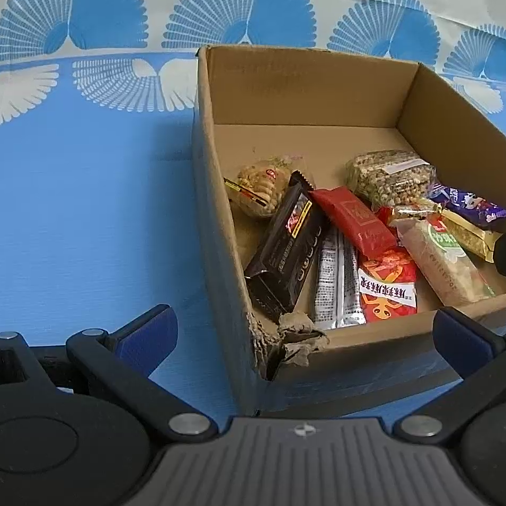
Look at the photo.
### Seen from the camera, does reaching the red packet at (356, 221) from its right put the hand between the purple wrapper and the red packet at (356, 221)?
yes

### To guard the red packet at (356, 221) against a sideways collision with the purple wrapper, on which side of the red packet at (356, 221) should a bumper go, right or left?
right

### To look directly at the green-labelled pack, should a person facing the camera head-on turn right or left?
left

### To tow the green-labelled pack toward the nearer side edge of the picture, do you pull it right?
yes

